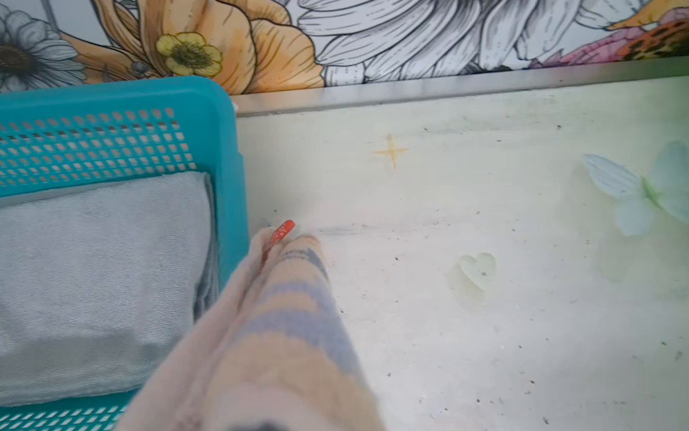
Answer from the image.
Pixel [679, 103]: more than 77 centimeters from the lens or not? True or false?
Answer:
false
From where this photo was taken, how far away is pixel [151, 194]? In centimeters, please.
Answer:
29.3 centimeters
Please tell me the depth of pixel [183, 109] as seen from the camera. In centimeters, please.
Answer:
26.0 centimeters
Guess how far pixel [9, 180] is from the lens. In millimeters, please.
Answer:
281 millimeters
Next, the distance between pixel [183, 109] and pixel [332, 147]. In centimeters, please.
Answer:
15.8 centimeters
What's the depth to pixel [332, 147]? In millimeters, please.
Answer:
369 millimeters
